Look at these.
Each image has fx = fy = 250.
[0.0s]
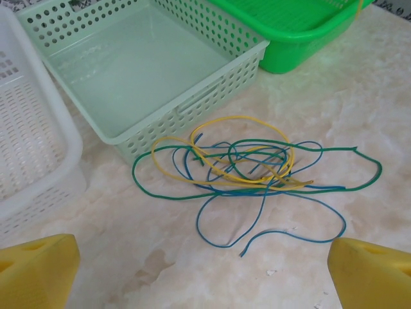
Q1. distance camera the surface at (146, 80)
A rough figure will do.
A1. 42 centimetres

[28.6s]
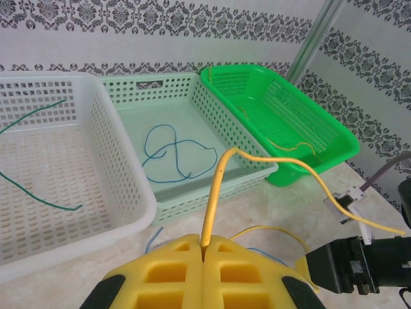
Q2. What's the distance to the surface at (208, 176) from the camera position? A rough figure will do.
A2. 52 centimetres

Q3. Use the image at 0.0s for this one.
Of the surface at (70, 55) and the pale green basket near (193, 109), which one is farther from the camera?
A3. The surface at (70, 55)

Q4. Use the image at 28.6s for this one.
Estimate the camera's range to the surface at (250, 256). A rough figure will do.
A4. 8 centimetres

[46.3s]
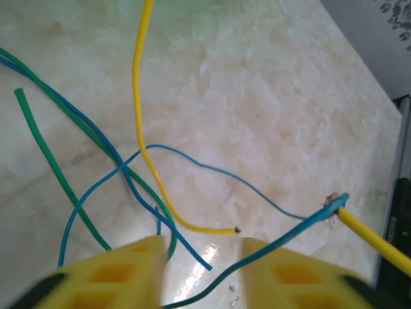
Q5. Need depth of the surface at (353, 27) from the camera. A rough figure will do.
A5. 45 centimetres

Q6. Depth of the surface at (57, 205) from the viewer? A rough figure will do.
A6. 14 centimetres

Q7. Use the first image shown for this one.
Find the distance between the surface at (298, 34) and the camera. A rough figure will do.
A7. 31 centimetres

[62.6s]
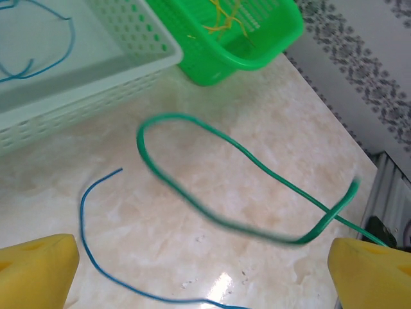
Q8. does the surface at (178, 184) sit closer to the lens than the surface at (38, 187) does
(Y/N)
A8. N

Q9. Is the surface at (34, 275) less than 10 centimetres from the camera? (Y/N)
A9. Y

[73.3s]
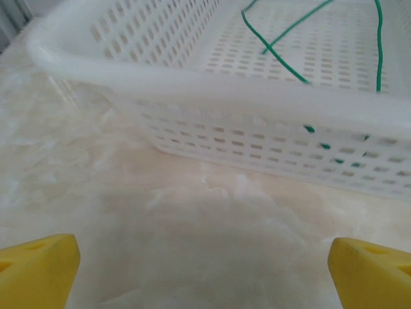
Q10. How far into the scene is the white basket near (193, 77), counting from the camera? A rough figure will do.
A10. 9 centimetres

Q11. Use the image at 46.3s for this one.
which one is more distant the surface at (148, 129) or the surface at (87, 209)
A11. The surface at (148, 129)

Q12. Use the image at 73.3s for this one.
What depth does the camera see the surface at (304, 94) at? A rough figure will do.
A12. 8 centimetres

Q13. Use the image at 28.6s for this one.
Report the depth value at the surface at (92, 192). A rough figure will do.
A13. 42 centimetres

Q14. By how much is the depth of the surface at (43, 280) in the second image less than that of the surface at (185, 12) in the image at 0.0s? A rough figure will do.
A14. 12 centimetres

